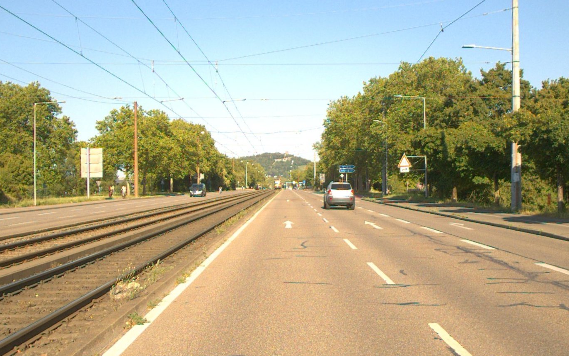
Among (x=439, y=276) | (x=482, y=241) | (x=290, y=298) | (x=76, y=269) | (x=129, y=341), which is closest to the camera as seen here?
(x=129, y=341)

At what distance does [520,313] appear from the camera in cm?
793

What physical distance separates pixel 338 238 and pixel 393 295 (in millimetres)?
9870

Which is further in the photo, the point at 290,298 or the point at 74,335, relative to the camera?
the point at 290,298

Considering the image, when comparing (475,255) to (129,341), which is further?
(475,255)

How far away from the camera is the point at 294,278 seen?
1116 centimetres

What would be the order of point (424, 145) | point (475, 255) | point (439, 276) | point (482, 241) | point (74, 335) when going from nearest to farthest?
1. point (74, 335)
2. point (439, 276)
3. point (475, 255)
4. point (482, 241)
5. point (424, 145)

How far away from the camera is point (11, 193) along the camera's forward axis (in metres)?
67.5

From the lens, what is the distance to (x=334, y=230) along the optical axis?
75.9 ft

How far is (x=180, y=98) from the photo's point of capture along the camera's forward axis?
34.4 metres

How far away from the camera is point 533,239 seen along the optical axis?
751 inches

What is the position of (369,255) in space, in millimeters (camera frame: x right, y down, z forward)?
(1882, 1620, 14653)

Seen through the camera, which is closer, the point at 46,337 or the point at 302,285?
the point at 46,337

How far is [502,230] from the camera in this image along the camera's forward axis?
2307cm

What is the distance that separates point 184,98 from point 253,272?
932 inches

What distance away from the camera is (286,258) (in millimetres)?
14029

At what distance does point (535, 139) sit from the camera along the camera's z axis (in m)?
28.5

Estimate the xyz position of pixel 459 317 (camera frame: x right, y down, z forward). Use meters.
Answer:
(2.06, 1.56, 7.79)

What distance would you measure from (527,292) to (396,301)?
7.09 feet

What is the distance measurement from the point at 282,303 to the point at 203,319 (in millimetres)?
1396

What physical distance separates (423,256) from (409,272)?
2.83m

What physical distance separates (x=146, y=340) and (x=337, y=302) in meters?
2.93

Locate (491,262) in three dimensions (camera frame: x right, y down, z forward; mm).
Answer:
(4188, 1619, 13397)
